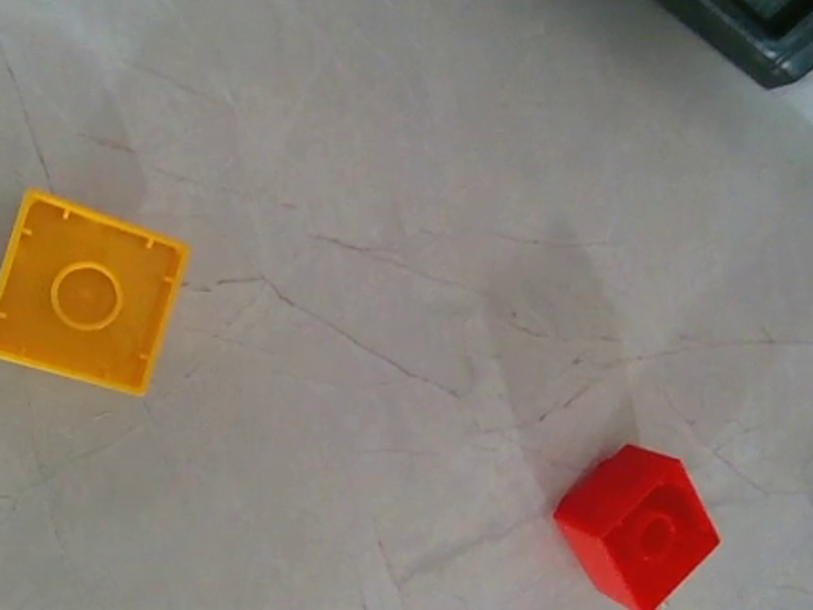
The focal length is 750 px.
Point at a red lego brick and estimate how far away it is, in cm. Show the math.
Position in the image: (637, 525)
Edges: (589, 475), (688, 575)
Apparent size = √((688 - 589)² + (575 - 475)²) = 141 px
Actual size ≈ 3.7 cm
Distance = focal length × actual size / apparent size = 750 × 3.7 / 141 = 19.7 cm
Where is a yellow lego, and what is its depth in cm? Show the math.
Position in the image: (90, 283)
Edges: (3, 269), (165, 320)
Apparent size = √((165 - 3)² + (320 - 269)²) = 170 px
Actual size ≈ 3.1 cm
Distance = focal length × actual size / apparent size = 750 × 3.1 / 170 = 13.7 cm
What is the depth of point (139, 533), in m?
0.165
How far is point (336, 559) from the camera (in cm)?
18.5
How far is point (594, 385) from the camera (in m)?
0.209
